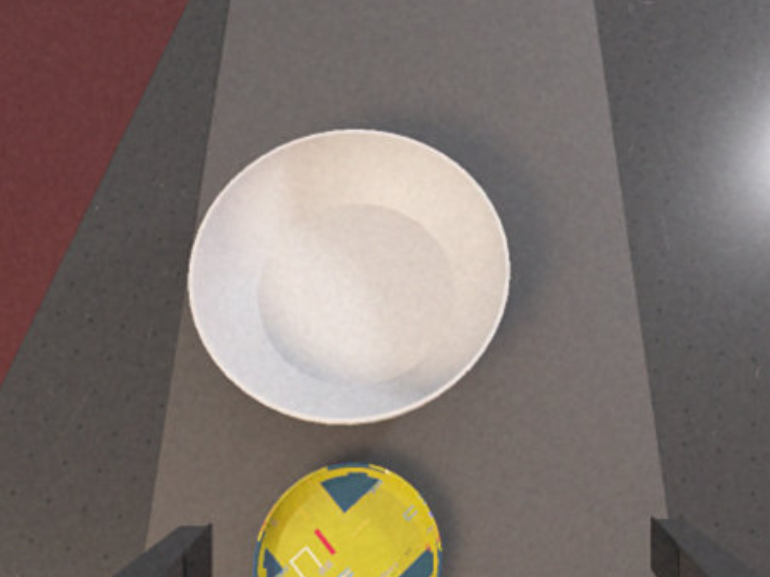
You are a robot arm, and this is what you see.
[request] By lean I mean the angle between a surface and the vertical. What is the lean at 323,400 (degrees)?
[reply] 47
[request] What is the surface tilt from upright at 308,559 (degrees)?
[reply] 90
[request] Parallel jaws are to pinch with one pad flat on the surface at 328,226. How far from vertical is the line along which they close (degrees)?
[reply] 0
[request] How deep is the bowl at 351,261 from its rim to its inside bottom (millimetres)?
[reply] 38
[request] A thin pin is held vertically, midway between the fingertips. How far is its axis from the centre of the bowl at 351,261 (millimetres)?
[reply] 144
